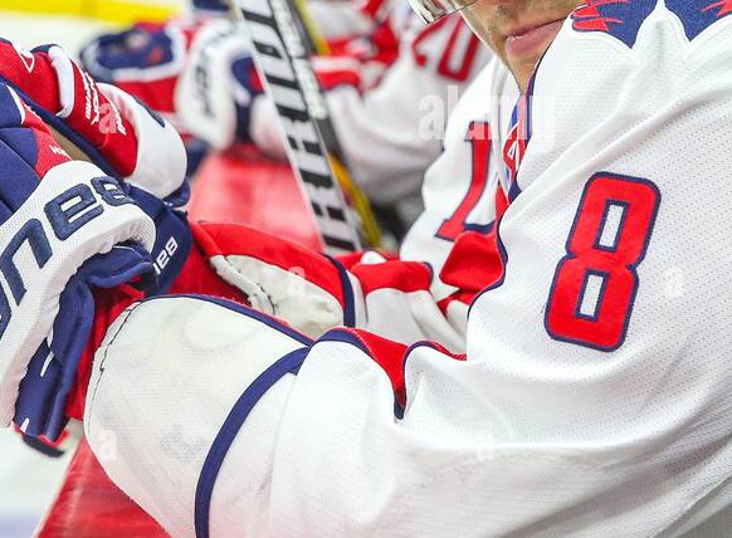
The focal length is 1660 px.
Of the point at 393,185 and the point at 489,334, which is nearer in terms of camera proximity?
the point at 489,334

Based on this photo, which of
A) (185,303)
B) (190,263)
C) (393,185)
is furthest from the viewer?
(393,185)

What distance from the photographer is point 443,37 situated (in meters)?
2.72

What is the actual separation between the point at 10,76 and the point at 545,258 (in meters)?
0.59

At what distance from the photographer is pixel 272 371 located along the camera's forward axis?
3.85 feet

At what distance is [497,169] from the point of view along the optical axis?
172 centimetres

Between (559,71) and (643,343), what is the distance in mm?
216

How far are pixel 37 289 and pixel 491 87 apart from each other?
79 cm

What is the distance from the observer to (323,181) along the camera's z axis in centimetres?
223

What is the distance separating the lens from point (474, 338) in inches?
43.9

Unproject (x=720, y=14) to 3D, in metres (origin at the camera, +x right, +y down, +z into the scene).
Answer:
(0.24, -0.17, 1.09)

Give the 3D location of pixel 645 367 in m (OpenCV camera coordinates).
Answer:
(0.18, 0.06, 1.04)

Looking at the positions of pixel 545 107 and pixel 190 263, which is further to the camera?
pixel 190 263

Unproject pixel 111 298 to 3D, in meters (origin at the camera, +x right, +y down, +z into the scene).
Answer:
(-0.19, 0.02, 1.27)

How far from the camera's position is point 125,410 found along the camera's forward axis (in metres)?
1.21

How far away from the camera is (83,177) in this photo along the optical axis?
1247mm

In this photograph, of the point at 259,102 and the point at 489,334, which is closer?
the point at 489,334

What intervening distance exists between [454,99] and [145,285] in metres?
1.48

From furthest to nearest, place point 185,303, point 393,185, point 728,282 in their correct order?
point 393,185, point 185,303, point 728,282

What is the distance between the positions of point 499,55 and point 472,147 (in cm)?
42

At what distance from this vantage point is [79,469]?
1.55m

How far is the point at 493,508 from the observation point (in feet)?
3.54

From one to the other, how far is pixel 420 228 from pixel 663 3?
2.87ft
